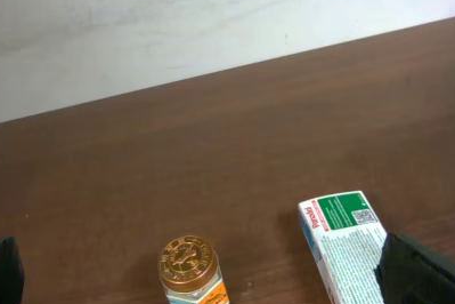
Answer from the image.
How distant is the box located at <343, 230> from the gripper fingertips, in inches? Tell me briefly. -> The fingertips are 7.9 inches from the box located at <343, 230>.
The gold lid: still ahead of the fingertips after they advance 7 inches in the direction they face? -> no
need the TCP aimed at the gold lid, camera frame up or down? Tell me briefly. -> Go down to aim at the gold lid.
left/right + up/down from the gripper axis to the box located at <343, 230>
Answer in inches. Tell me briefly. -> You'd move 3.9 inches to the right and 4.4 inches down.
